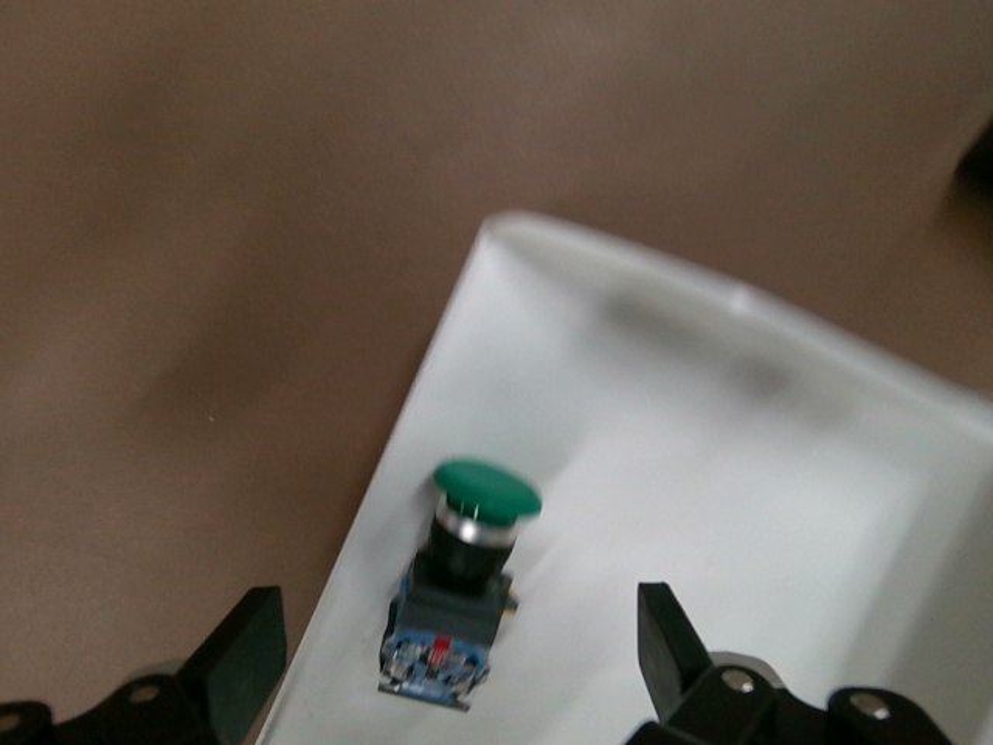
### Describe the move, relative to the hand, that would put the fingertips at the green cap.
0.005 metres right; 0.001 metres up; 0.086 metres forward

